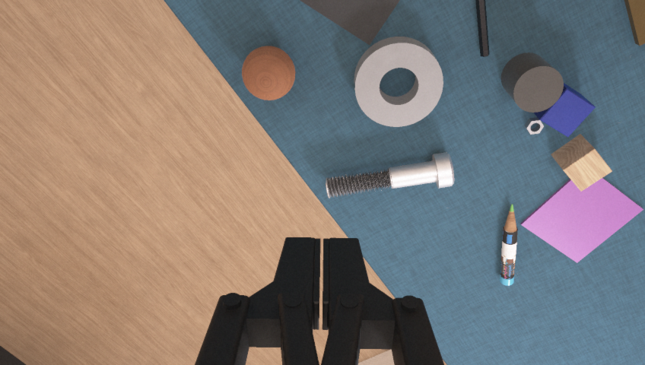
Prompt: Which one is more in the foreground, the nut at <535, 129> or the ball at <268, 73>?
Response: the ball

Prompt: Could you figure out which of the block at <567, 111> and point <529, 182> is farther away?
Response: point <529, 182>

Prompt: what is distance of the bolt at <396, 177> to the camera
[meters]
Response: 0.461m

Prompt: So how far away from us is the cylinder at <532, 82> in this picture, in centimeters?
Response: 40.2cm

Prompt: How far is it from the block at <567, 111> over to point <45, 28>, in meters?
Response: 1.151m

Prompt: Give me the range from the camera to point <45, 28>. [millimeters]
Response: 1168mm

